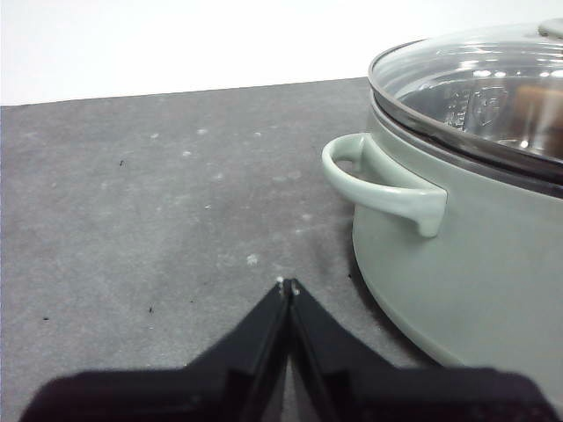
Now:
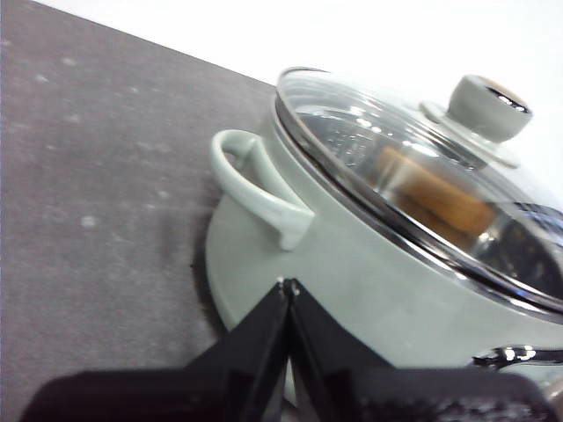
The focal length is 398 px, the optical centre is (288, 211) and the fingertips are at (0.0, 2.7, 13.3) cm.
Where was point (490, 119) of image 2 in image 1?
out of view
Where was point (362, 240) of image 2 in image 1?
[515, 204]
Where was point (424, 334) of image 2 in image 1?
out of view
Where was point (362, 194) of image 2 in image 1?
[495, 154]
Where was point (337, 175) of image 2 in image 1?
[459, 144]
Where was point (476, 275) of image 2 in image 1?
out of view
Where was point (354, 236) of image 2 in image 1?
[502, 202]
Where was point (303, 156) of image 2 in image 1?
[415, 137]
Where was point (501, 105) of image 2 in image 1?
out of view
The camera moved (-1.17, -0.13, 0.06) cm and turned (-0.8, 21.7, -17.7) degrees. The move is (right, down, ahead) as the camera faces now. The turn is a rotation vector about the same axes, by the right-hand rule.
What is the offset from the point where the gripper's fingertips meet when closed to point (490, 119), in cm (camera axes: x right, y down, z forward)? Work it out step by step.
Match in image 1: out of view, so can't triangulate
Depth by eye ≈ 22.4 cm
Right of the camera = (x − centre x) × depth ÷ focal length = (490 − 288) × 22.4 ÷ 398 = 11.4 cm
Down from the camera = (y − centre y) × depth ÷ focal length = (119 − 211) × 22.4 ÷ 398 = -5.2 cm
Offset = (right, down, depth) − fingertips = (11.4, -5.2, 22.4) − (0.0, 2.7, 13.3) = (11.4, -7.9, 9.1) cm
Between the fingers? no
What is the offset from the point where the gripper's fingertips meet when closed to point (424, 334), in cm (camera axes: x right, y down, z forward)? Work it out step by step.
Match in image 1: out of view, so can't triangulate
Depth by eye ≈ 17.7 cm
Right of the camera = (x − centre x) × depth ÷ focal length = (424 − 288) × 17.7 ÷ 398 = 6.0 cm
Down from the camera = (y − centre y) × depth ÷ focal length = (334 − 211) × 17.7 ÷ 398 = 5.5 cm
Offset = (right, down, depth) − fingertips = (6.0, 5.5, 17.7) − (0.0, 2.7, 13.3) = (6.0, 2.8, 4.4) cm
Between the fingers? no
